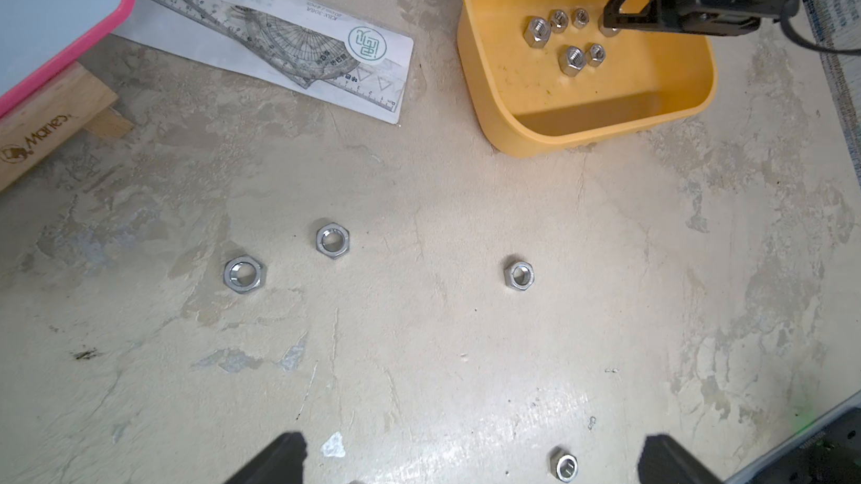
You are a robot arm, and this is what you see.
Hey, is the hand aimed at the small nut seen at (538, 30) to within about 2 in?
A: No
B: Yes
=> A: No
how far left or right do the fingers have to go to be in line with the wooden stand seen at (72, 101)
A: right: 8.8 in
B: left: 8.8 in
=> B: left: 8.8 in
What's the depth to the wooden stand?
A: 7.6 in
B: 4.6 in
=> A: 7.6 in
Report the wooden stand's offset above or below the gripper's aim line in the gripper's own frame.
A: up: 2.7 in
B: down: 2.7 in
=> A: up: 2.7 in
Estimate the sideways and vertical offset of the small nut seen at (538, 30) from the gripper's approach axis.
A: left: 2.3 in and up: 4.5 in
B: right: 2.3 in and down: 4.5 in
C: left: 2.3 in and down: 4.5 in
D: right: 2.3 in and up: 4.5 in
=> D: right: 2.3 in and up: 4.5 in
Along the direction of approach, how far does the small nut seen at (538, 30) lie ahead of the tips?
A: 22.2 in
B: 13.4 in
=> B: 13.4 in
